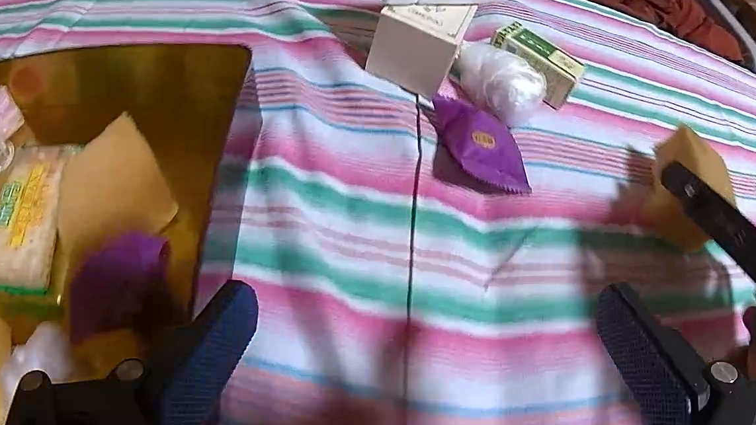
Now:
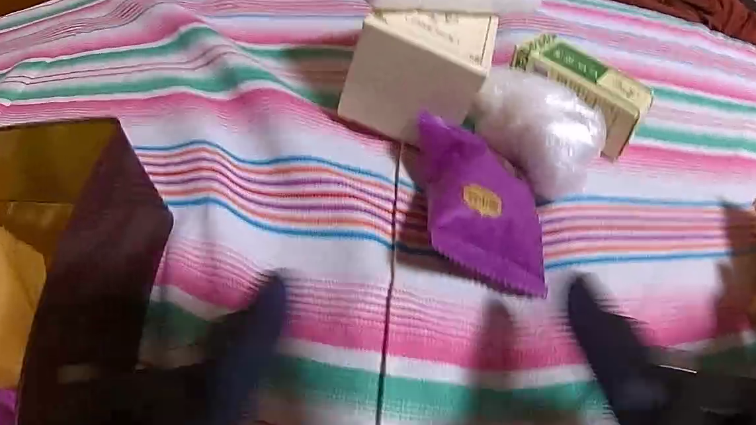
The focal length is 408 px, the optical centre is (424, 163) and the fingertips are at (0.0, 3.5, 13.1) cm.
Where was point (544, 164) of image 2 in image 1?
[506, 104]
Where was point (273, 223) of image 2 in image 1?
[340, 123]
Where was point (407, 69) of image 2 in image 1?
[408, 43]
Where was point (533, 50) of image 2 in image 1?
[507, 34]
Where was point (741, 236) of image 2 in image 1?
[640, 171]
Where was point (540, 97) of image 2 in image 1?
[507, 63]
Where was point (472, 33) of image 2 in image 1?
[454, 18]
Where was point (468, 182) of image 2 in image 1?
[474, 130]
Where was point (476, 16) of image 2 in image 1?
[459, 6]
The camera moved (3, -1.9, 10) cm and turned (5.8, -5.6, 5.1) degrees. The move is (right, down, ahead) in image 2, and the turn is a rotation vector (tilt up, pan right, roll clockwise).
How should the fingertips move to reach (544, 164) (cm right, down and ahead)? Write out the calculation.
In image 1: (506, 104)
Lens distortion: too large to triangulate
Estimated depth ≈ 14.9 cm
Right of the camera = (x - centre x) * depth / focal length = (544 - 424) * 14.9 / 408 = 4.4 cm
Down from the camera = (y - centre y) * depth / focal length = (164 - 163) * 14.9 / 408 = 0.0 cm
Offset = (right, down, depth) - fingertips = (4.4, 0.0, 14.9) - (0.0, 3.5, 13.1) = (4.4, -3.5, 1.8) cm
Between the fingers? no
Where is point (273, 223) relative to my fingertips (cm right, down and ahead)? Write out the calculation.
In image 1: (340, 123)
Lens distortion: small
Corrected for the turn = (340, 123) rotated by (-5.8, 5.6, -5.1) degrees = (380, 170)
Shift in x = 380 - 273 = 107 px
Pixels from centre = 380 - 424 = -44 px
Depth = (focal length * move right - pixels from centre * move ahead) / shift = (408 * 3 - (-44) * 10) / 107 = (1224 - (-440)) / 107 = 1664 / 107 = 15.6 cm
Right of the camera ≈ -6.1 cm
Down from the camera ≈ 2.4 cm
Offset = (right, down, depth) - fingertips = (-6.1, 2.4, 15.6) - (0.0, 3.5, 13.1) = (-6.1, -1.1, 2.5) cm
Between the fingers? no
